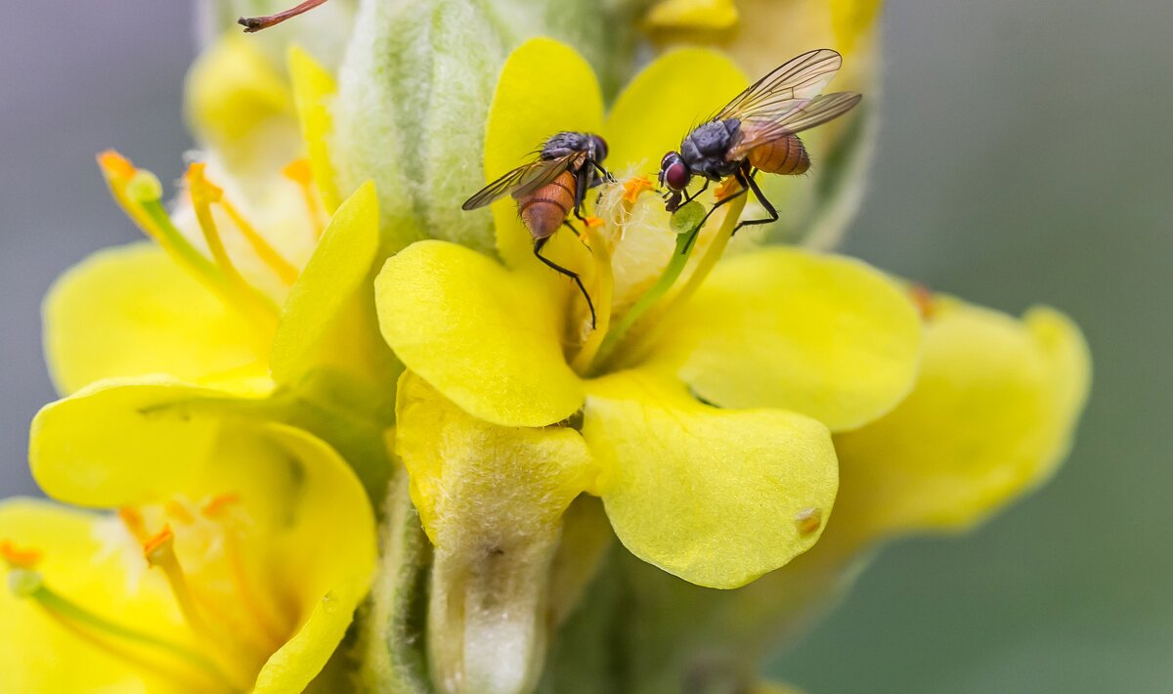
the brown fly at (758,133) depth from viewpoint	7.4 cm.
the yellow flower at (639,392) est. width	2.0 cm.
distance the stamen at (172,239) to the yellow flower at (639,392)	1.8 cm.
